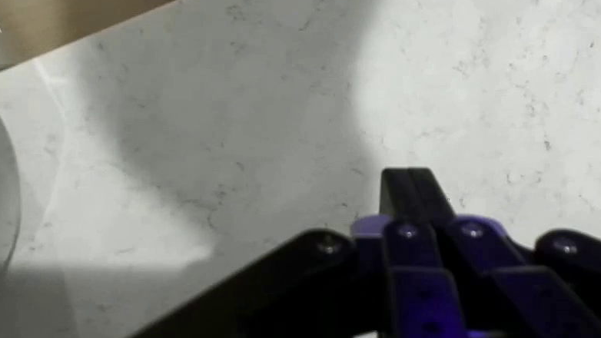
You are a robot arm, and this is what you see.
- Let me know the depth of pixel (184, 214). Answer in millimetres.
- 315 mm
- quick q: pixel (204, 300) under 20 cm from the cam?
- Yes
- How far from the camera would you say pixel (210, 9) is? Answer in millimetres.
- 298 mm
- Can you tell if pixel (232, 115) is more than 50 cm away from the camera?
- No
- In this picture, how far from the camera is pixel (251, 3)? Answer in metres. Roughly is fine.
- 0.31 m
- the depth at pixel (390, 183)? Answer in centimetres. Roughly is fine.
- 16 cm
